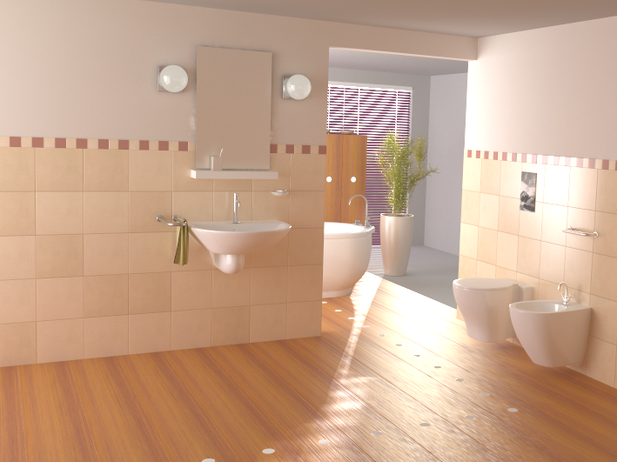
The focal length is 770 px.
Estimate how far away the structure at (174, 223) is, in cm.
491.0
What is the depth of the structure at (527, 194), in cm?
549.2
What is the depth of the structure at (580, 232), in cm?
496.9
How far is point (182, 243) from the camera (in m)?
4.903
